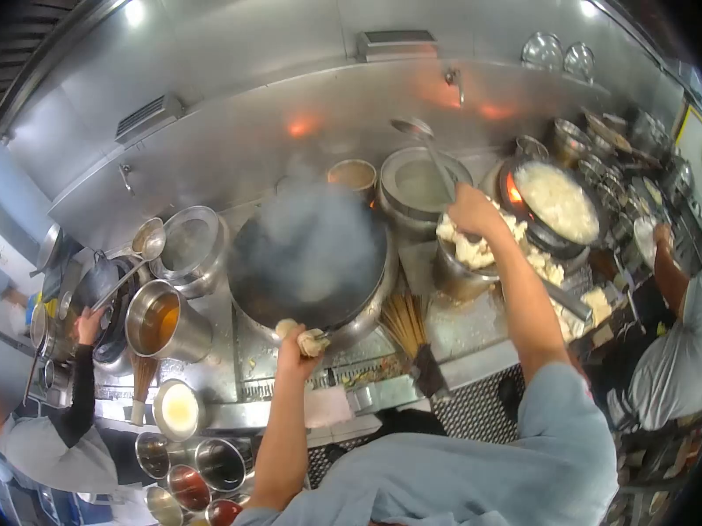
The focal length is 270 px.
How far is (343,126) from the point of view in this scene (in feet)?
3.116

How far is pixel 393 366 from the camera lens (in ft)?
2.342

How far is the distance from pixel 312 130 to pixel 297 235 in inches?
19.05

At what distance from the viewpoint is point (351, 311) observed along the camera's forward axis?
62.3 centimetres

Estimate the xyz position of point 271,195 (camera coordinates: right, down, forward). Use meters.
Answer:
(-0.244, -0.210, 0.785)

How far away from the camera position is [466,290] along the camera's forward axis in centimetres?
68.8

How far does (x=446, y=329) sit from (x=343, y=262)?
13.85 inches

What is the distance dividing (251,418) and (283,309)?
34.8 centimetres

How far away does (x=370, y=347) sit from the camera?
76.1cm

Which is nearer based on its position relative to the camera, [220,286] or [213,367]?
[213,367]

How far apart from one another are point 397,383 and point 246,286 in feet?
1.535

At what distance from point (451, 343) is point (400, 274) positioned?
268 mm

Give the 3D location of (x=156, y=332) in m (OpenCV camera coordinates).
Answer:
(-0.603, 0.217, 0.657)

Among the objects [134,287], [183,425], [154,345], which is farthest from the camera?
[134,287]

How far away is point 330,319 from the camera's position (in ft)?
1.972

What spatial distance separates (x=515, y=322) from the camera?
0.337 meters

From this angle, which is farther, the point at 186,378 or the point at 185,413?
the point at 186,378

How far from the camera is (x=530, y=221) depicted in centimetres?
74.3

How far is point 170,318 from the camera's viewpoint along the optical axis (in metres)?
0.690

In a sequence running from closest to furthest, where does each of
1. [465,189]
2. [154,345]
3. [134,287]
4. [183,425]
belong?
[465,189] < [183,425] < [154,345] < [134,287]

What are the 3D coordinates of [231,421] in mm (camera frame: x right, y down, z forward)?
(-343, 466, 629)

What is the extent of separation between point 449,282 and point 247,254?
1.782 ft

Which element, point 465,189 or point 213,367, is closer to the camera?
point 465,189
